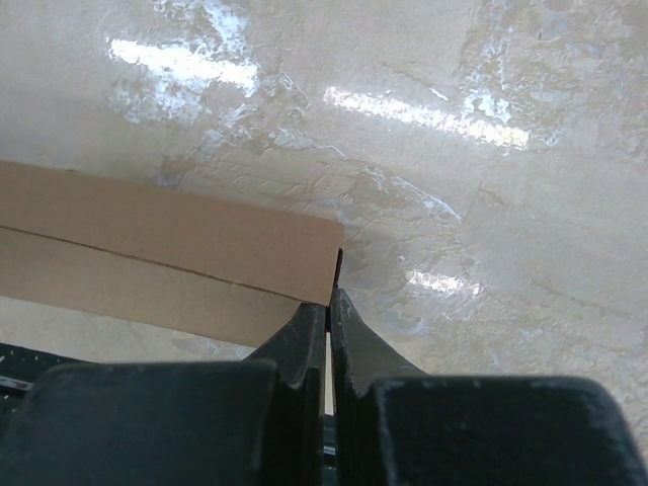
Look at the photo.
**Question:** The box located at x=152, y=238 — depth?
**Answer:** 6.2 inches

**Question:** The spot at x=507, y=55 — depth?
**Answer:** 9.0 inches

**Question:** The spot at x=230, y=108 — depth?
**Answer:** 9.5 inches

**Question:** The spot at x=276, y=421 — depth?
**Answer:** 1.6 inches

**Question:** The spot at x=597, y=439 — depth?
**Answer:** 1.2 inches

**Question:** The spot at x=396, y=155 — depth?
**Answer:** 9.6 inches

